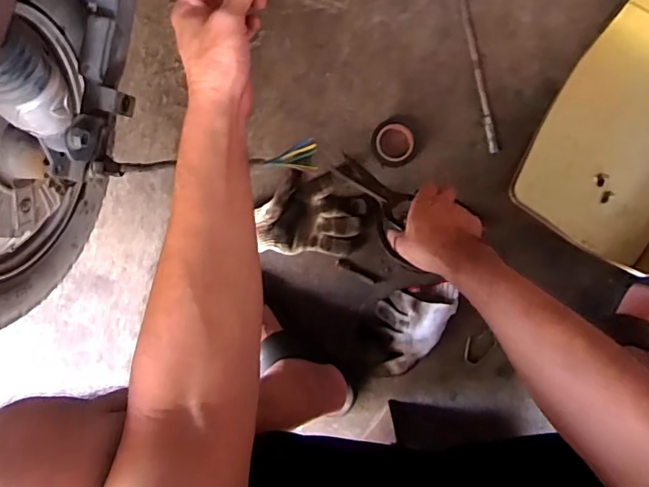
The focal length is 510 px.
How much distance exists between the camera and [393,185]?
0.73 m

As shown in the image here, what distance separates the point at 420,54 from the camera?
0.69m

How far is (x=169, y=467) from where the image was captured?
310 mm

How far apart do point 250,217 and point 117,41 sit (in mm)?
219

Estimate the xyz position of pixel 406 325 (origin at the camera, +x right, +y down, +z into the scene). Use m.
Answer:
(0.108, 0.109, 0.683)

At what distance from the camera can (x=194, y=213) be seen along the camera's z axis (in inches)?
14.85

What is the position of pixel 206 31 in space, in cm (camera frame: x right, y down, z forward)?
(-9.1, -16.3, 38.8)

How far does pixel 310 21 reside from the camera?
69.2cm

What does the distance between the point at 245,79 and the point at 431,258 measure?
0.827 ft

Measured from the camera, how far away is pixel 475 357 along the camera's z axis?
2.359 ft

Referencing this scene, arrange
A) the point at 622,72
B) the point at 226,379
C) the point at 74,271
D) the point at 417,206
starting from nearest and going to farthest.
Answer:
the point at 226,379 → the point at 417,206 → the point at 622,72 → the point at 74,271

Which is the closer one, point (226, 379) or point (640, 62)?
point (226, 379)

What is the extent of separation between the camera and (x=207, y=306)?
36.0 cm

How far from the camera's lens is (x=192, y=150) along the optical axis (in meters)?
0.39

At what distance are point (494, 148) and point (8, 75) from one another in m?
0.56

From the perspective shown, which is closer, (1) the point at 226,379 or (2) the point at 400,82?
(1) the point at 226,379

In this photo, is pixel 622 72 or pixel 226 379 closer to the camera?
pixel 226 379

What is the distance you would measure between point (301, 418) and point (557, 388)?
0.30 m

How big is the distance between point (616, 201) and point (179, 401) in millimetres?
619

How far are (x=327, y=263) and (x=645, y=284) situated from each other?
15.90 inches

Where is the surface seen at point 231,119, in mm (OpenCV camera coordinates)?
(-74, -98, 399)

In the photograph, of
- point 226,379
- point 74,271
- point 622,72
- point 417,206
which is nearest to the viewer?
point 226,379

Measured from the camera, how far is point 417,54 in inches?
27.18
